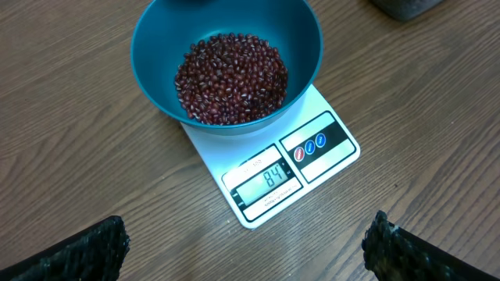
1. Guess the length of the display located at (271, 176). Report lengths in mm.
about 51 mm
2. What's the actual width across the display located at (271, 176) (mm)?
about 20 mm
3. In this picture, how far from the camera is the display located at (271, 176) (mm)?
about 264 mm
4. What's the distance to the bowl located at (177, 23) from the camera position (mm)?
about 263 mm
